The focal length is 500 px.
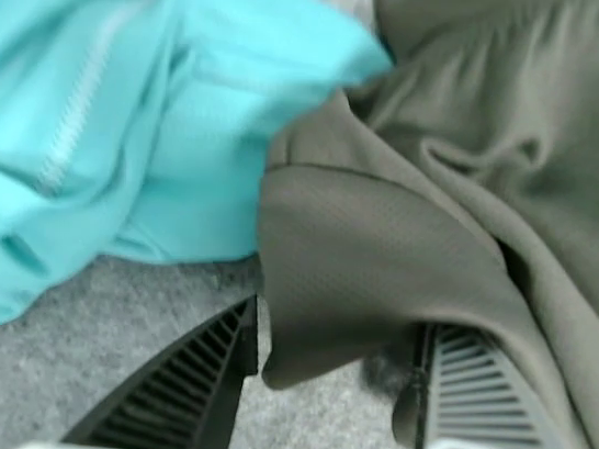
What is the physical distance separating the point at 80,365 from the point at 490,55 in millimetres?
153

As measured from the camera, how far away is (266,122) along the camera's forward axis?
0.14 meters

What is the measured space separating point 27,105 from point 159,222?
4.4cm

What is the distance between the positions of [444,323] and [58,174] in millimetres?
101

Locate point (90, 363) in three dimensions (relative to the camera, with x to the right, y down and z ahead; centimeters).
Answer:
(-6.4, 4.2, 14.9)

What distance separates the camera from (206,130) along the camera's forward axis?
0.459 feet

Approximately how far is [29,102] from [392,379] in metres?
0.13

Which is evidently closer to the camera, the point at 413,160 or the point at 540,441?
the point at 540,441

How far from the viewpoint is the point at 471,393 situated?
9.2 cm

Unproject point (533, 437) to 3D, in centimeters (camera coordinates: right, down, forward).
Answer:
(3.7, 3.4, 8.2)

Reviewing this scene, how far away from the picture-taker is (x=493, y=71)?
150mm

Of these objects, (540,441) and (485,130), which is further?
(485,130)

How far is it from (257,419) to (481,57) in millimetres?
125

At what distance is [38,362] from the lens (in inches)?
5.84

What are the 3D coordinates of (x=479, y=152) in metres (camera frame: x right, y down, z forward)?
(0.051, -0.020, 0.144)

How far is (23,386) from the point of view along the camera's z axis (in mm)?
146

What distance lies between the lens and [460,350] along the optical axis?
0.10 m

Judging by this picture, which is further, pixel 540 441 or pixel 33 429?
pixel 33 429

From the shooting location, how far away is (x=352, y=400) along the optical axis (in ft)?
0.49

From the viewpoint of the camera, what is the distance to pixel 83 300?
0.501 ft

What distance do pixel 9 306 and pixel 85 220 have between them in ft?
0.13
